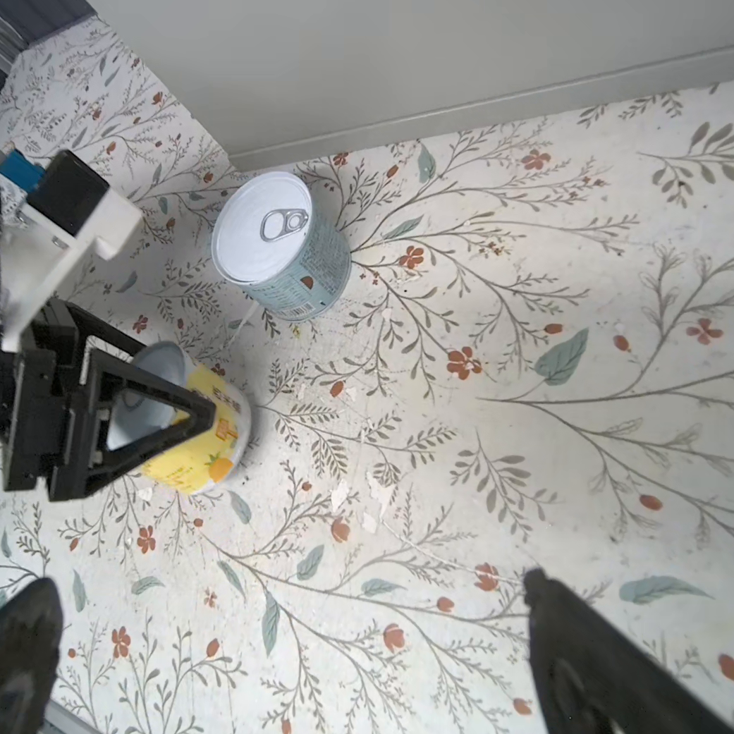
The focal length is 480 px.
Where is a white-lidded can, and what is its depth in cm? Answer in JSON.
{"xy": [281, 253], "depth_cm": 28.6}
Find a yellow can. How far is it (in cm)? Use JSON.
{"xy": [192, 465], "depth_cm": 28.0}
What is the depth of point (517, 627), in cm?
22.3
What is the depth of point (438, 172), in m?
0.320
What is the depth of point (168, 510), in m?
0.343
